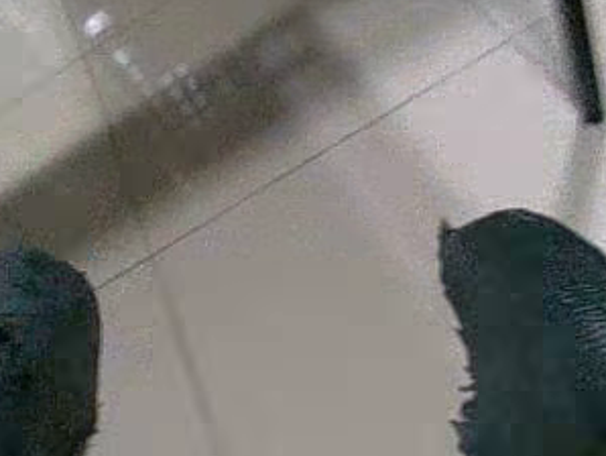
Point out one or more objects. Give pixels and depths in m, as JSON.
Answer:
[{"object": "floor", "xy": [236, 208], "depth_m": 1.079}]

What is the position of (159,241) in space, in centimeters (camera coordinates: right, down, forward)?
(-19.4, 1.8, 109.7)

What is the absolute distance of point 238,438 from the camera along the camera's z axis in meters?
0.90

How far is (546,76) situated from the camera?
3.306ft

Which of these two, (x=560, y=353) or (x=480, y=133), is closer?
(x=560, y=353)

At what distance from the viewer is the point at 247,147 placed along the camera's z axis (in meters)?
1.14

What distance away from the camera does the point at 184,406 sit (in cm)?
94.2

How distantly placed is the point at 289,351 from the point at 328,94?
1.246ft

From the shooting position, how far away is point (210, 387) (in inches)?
37.05

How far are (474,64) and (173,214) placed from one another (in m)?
0.44

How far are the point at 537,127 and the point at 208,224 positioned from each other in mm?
423

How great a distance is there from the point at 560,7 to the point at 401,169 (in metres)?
0.27

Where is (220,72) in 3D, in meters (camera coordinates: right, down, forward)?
(-0.127, -0.238, 1.248)

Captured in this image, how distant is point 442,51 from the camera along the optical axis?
1.09 meters

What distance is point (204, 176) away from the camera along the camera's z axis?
1136mm

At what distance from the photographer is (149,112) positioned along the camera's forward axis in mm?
1257

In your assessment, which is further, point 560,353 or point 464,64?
point 464,64
